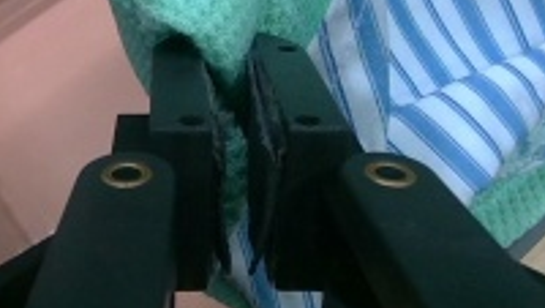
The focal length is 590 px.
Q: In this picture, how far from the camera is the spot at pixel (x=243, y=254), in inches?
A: approx. 4.0 in
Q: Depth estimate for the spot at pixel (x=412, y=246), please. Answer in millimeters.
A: approx. 66 mm
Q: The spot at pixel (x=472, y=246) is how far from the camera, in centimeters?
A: approx. 6.7 cm
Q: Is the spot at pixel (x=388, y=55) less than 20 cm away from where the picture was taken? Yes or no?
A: yes
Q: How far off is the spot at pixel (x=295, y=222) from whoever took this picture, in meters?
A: approx. 0.086 m
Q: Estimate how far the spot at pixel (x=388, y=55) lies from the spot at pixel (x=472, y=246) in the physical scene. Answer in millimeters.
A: approx. 64 mm
